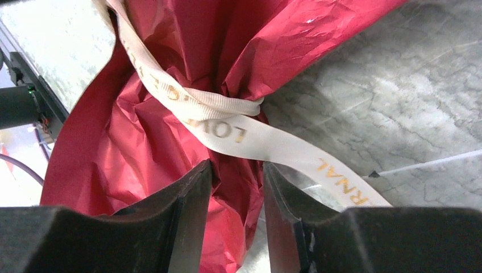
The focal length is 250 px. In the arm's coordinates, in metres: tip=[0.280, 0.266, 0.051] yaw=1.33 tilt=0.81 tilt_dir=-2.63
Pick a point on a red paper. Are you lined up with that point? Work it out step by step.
Red paper: pixel (233, 46)
Where the gripper would land, going straight down: (241, 163)
Gap right in the picture ≈ 0.005 m (measured parallel to the ground, though from here the point appears left of the landing spot)
Gap up in the picture ≈ 0.068 m
Picture right, in the arm's axes = (cos(yaw), sin(yaw)) = (cos(1.33), sin(1.33)) = (0.238, 0.971)
Picture up, in the arm's axes = (-sin(yaw), cos(yaw)) = (-0.971, 0.238)
Move = gap right * picture right + gap up * picture up = 0.005 * (0.238, 0.971) + 0.068 * (-0.971, 0.238) = (-0.065, 0.021) m
New position = tip + move = (0.280, 0.266) + (-0.065, 0.021) = (0.215, 0.287) m
Length of the move = sqrt((-0.065)^2 + 0.021^2) = 0.068 m
Lined up (within 0.02 m)? 0.068 >= 0.02, so no
